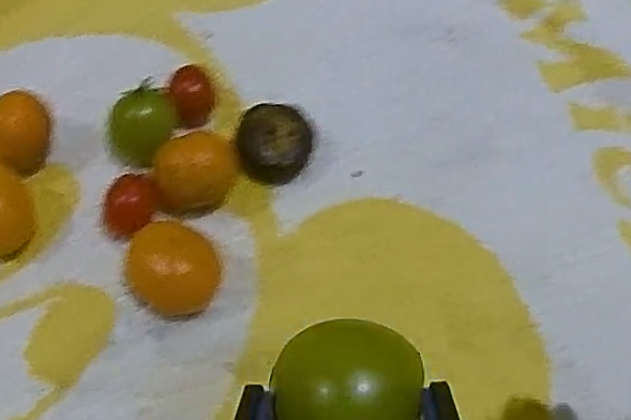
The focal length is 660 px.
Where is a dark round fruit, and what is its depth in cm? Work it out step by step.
Location: (275, 143)
Edges: (263, 185), (284, 104)
Apparent size = √((284 - 263)² + (185 - 104)²) = 84 px
True size ≈ 4.0 cm
Distance = focal length × true size / apparent size = 660 × 4.0 / 84 = 31.4 cm
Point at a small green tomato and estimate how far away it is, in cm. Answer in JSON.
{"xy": [141, 124], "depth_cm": 28.7}
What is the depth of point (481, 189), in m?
0.339
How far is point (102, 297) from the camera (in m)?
0.270
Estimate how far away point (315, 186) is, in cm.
32.1
